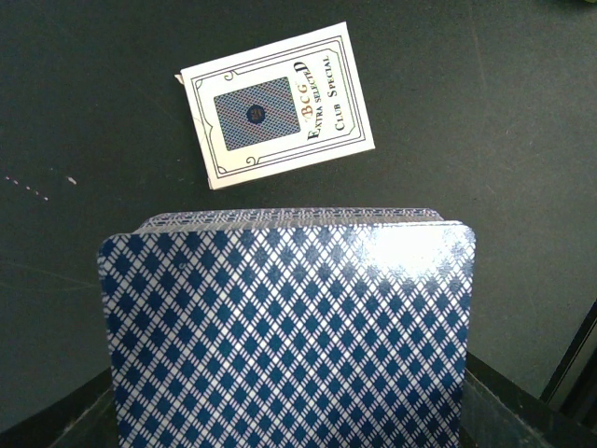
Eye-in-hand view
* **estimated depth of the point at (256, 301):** 0.072 meters
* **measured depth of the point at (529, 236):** 0.205 meters
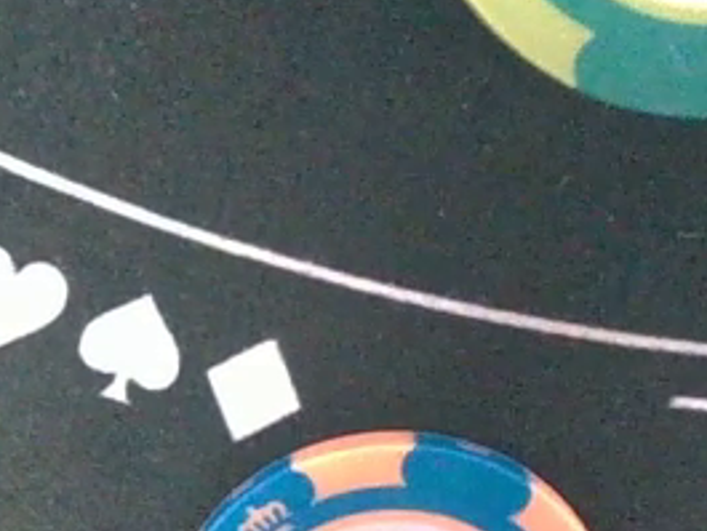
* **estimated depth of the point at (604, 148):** 0.083 meters
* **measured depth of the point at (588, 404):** 0.088 meters
